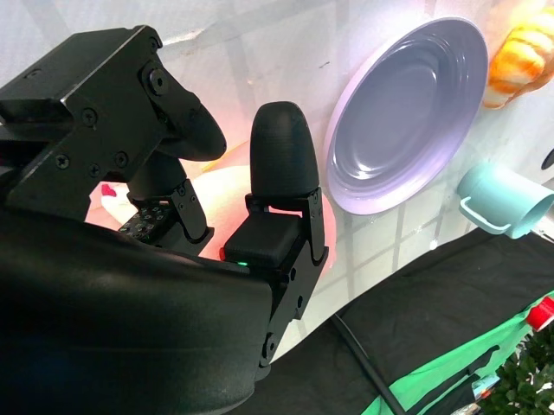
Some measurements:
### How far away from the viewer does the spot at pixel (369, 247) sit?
0.477 m

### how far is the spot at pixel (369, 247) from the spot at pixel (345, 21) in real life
0.305 m

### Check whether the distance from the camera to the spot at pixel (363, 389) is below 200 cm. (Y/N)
Y

